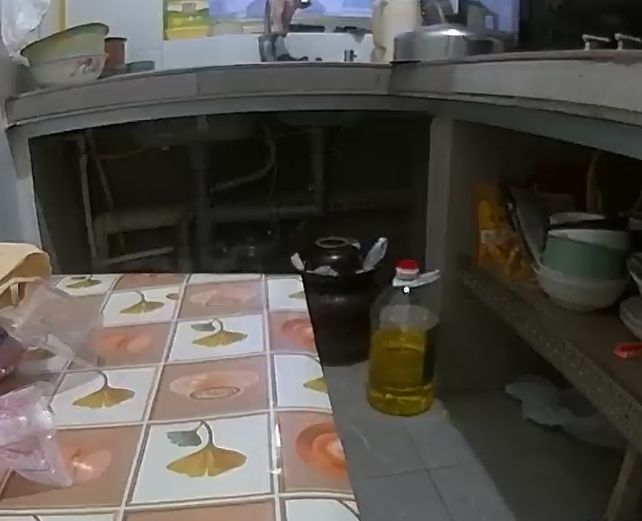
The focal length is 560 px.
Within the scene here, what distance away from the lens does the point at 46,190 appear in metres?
1.348

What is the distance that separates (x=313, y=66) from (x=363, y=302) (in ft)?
1.947

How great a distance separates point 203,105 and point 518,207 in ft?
2.363

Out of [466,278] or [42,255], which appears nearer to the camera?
[42,255]

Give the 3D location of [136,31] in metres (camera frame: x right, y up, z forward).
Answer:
(-0.590, 0.770, 1.648)

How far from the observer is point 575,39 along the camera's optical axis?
89.1 cm

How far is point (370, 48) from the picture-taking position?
1.759 meters

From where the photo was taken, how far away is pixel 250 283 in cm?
67.0

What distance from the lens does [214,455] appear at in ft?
1.139

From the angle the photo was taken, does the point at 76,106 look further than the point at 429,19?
No

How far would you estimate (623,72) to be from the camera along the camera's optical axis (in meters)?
0.495

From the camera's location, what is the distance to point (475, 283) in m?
1.095

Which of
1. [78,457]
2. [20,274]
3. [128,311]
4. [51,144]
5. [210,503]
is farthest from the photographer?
[51,144]

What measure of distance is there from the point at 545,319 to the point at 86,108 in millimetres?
1065

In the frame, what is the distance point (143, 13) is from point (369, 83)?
87.5 cm

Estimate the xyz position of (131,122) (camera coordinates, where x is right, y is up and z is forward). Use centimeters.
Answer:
(-47.2, 36.5, 133.2)

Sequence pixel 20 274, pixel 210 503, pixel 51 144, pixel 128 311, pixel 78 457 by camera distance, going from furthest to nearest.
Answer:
1. pixel 51 144
2. pixel 128 311
3. pixel 20 274
4. pixel 78 457
5. pixel 210 503

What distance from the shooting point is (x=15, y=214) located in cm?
124.3

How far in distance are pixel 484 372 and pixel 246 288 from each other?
2.657 ft

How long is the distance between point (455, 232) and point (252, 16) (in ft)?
3.614

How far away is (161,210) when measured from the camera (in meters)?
1.732

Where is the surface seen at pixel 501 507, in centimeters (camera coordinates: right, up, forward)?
(33.1, -44.0, 90.7)
